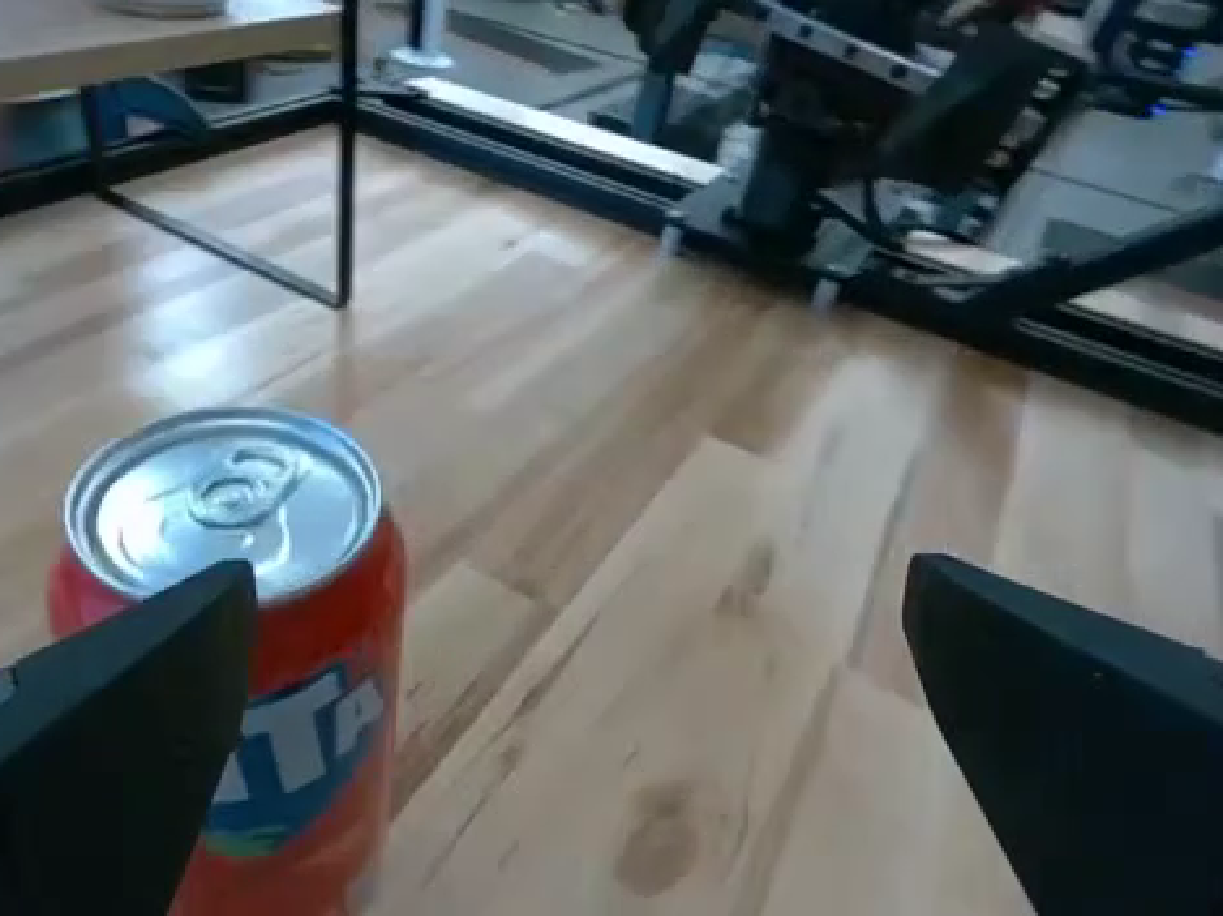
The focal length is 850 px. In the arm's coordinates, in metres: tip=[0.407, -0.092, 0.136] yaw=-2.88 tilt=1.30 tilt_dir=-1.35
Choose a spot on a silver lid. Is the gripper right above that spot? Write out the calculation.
Silver lid: pixel (233, 484)
Going straight down, the gripper lands: below the image
Offset right in the image ~ -0.057 m
Offset up in the image ~ 0.045 m
Image right, in the arm's axes = (cos(yaw), sin(yaw)) = (cos(-2.88), sin(-2.88)) = (-0.966, -0.259)
Image up, in the arm's axes = (-sin(yaw), cos(yaw)) = (0.259, -0.966)
Move = offset right * image right + offset up * image up = -0.057 * (-0.966, -0.259) + 0.045 * (0.259, -0.966) = (0.067, -0.029) m
New position = tip + move = (0.407, -0.092) + (0.067, -0.029) = (0.474, -0.121) m
Length of the move = sqrt(0.067**2 + (-0.029)**2) = 0.073 m
Lined up (within 0.02 m)? 0.073 >= 0.02, so no
